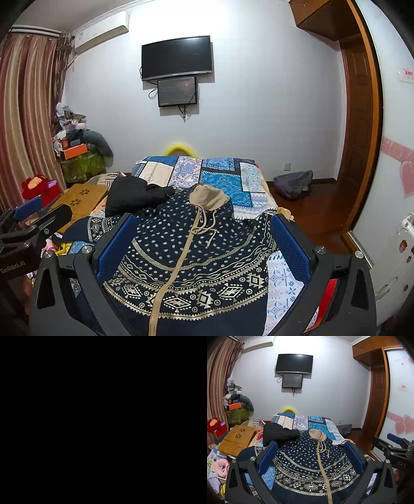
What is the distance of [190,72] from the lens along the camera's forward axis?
1.359 meters

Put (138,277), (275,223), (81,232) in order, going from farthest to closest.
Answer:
(81,232) > (138,277) > (275,223)

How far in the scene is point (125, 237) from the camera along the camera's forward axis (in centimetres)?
8.6

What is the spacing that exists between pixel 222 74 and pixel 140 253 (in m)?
1.617

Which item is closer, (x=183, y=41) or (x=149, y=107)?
(x=183, y=41)

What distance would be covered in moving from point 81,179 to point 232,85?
192.0 cm

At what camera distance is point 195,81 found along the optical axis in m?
1.388

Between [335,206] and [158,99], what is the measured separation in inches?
88.77

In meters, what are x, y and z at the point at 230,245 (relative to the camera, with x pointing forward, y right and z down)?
(0.409, 0.068, 0.215)

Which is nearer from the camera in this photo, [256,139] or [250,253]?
[250,253]

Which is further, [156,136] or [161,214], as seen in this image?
[156,136]

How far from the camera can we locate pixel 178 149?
5.608 ft

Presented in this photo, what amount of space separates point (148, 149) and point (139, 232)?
1414 mm

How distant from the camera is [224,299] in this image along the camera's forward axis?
0.210 m

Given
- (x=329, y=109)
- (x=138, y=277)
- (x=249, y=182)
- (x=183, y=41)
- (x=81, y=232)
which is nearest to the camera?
(x=138, y=277)

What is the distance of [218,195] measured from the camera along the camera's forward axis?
0.655 metres

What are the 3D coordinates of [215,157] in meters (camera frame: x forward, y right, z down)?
(1.752, 0.089, -0.121)

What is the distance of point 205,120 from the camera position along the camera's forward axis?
5.255 feet

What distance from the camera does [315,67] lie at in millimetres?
1281

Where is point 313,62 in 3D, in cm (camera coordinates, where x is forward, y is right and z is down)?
(126.2, 127.6, -125.8)

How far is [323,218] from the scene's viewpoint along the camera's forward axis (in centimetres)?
121.0

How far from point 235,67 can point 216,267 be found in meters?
1.670

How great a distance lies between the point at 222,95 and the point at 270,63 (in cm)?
65.7
